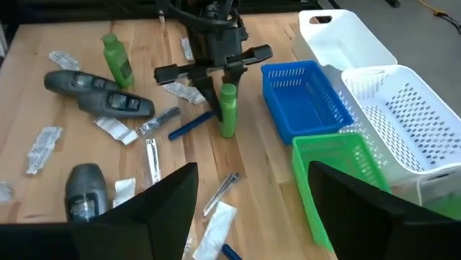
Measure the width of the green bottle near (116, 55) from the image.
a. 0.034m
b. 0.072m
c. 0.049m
a. 0.034m
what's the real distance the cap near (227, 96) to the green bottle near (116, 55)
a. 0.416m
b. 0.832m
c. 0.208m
c. 0.208m
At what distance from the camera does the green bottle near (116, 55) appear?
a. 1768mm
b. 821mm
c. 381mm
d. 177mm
c. 381mm
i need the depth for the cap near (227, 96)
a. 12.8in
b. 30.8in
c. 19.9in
a. 12.8in
